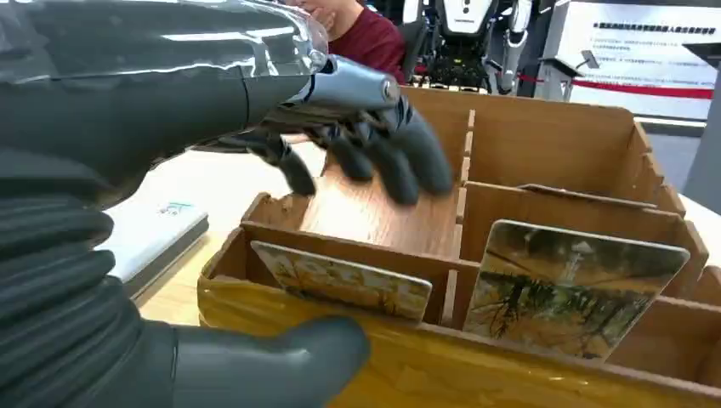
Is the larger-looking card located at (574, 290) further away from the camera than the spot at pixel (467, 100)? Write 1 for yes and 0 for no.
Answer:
0
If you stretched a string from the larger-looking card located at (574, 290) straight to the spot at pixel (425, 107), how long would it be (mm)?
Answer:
160 mm
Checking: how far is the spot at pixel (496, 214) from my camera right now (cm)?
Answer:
18.1 cm
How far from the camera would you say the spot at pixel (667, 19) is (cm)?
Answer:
459.0 cm
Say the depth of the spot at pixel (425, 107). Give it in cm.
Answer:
24.5 cm
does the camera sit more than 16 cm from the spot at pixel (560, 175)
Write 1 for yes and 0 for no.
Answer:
1
